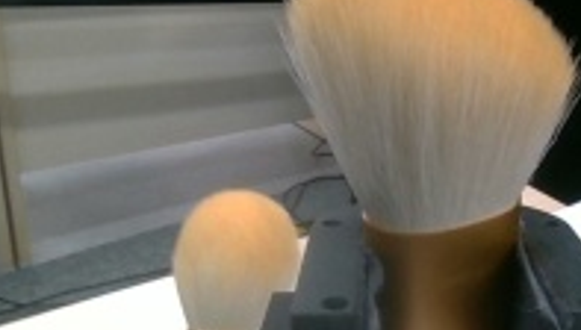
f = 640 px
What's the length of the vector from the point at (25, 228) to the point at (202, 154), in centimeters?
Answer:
61.3 cm
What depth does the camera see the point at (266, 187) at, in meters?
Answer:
2.057 m
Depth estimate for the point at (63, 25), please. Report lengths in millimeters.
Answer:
1417 mm
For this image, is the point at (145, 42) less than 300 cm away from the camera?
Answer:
Yes
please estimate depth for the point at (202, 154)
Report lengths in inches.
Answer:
80.0 in
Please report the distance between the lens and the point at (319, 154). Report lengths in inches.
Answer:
86.2 in
